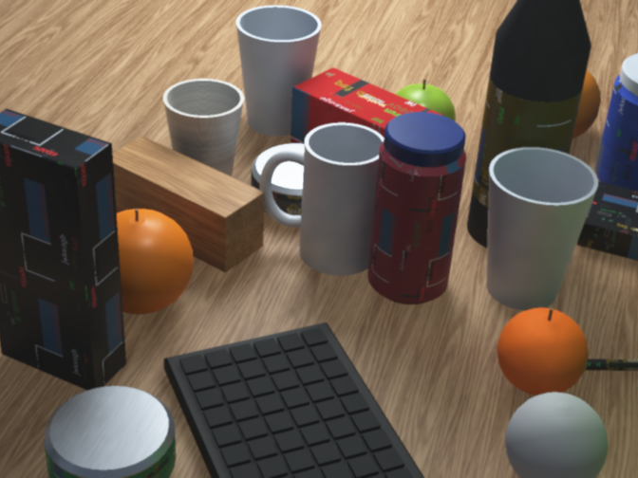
In terms of distance to the camera, between the box seen at (51, 246) and point (337, 75) the larger belongs to point (337, 75).
From the viewpoint of this photo, the jar seen at (416, 207) is 33.9 inches away.
Along the camera's viewing axis, the can seen at (111, 435) is 29.1 inches out.
Between point (383, 74) and the cup seen at (205, 132), the one closer to the camera is the cup seen at (205, 132).
From where the picture was taken, point (44, 202) is about 29.1 inches away.
